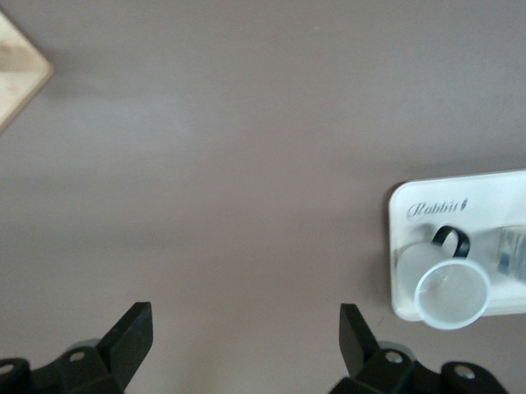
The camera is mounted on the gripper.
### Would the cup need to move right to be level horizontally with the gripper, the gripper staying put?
No

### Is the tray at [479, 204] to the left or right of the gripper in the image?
right

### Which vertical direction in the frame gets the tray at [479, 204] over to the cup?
down

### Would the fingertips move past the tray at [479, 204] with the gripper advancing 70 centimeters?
Yes

